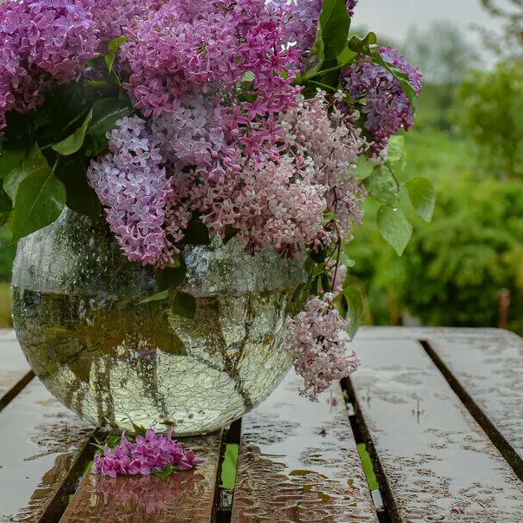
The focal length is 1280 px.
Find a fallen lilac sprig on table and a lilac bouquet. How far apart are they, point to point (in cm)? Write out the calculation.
Fallen lilac sprig on table: pixel (143, 455), depth ~ 101.4 cm
Lilac bouquet: pixel (146, 122), depth ~ 93.9 cm
Difference across the image ~ 25.9 cm
Depth difference = 101.4 - 93.9 = 7.5 cm
Straight-line distance = sqrt(difference across the image**2 + depth difference**2) = sqrt(25.9**2 + 7.5**2) = 27.0 cm
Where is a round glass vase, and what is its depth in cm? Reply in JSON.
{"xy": [152, 336], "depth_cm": 99.9}
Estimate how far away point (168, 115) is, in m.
0.91
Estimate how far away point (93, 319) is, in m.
1.00
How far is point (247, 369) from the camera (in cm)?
103.4
